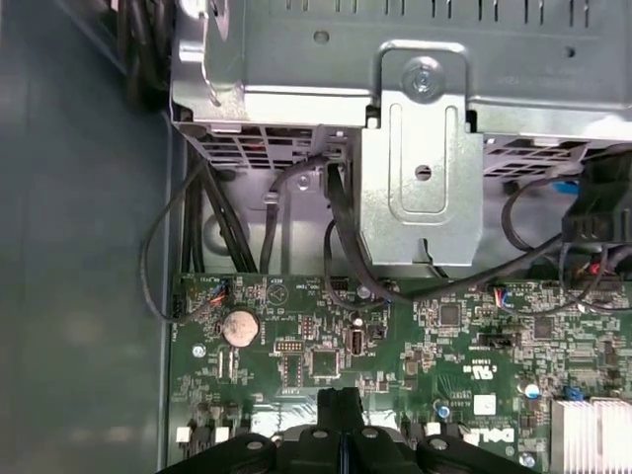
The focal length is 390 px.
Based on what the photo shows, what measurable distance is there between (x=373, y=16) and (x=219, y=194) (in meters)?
0.129

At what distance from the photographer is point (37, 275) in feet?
0.364

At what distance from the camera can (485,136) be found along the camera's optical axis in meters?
0.159

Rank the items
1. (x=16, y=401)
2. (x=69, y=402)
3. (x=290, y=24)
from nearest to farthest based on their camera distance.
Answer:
1. (x=16, y=401)
2. (x=69, y=402)
3. (x=290, y=24)

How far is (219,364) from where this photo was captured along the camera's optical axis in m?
0.226

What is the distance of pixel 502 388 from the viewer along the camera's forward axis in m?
0.235

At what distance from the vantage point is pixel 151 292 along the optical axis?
0.201 metres

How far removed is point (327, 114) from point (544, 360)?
20.1 cm

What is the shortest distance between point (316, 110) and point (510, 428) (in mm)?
218

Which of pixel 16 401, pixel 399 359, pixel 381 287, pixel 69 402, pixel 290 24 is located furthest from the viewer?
pixel 399 359

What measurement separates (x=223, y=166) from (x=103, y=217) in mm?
91

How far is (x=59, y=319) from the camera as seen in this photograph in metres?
0.122

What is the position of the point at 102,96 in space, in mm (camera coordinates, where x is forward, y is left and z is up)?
(148, 81, 56)

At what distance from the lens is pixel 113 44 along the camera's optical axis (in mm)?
154

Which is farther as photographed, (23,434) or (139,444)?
(139,444)

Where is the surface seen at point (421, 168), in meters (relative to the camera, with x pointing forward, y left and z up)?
(0.152, -0.041, 0.029)

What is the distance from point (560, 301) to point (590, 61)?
143 mm

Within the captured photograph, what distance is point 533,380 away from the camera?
0.235 metres

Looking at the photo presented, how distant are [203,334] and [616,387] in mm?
253

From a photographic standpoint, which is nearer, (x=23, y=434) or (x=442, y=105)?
(x=23, y=434)

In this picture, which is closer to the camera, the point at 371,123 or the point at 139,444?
the point at 371,123

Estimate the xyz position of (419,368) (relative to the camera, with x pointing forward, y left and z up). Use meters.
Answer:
(0.233, -0.062, -0.076)

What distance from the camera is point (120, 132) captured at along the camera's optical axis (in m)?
0.163
